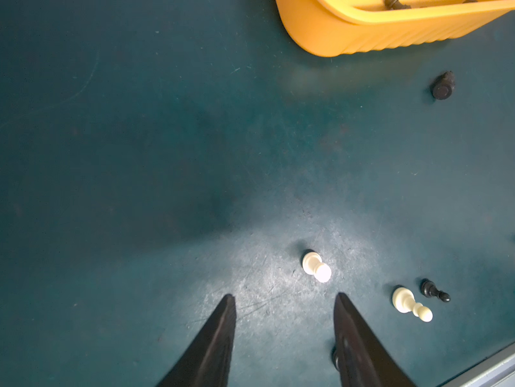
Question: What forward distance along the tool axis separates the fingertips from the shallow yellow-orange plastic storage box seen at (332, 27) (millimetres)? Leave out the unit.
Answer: 111

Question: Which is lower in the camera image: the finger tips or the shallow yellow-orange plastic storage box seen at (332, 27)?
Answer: the finger tips

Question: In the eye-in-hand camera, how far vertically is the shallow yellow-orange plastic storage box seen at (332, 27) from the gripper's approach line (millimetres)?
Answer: up by 113

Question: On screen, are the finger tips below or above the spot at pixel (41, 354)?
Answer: above

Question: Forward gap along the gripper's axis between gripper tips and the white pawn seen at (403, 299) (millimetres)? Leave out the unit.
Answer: 75

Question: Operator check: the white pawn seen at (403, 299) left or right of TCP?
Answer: right

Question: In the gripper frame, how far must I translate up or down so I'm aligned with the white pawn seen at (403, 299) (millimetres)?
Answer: down by 90

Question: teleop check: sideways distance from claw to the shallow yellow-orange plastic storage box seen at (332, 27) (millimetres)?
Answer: right by 32

